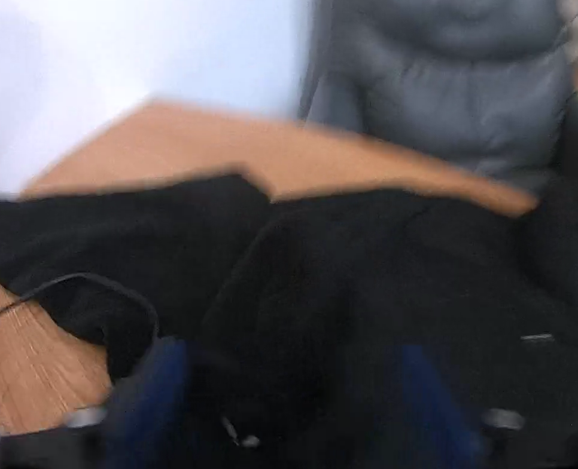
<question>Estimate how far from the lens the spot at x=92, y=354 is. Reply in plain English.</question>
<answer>Roughly 0.230 m.</answer>
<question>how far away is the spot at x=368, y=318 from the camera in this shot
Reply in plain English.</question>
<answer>Estimated at 0.210 m.</answer>
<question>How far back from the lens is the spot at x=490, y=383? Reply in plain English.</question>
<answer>The camera is 0.165 m from the spot at x=490, y=383.</answer>
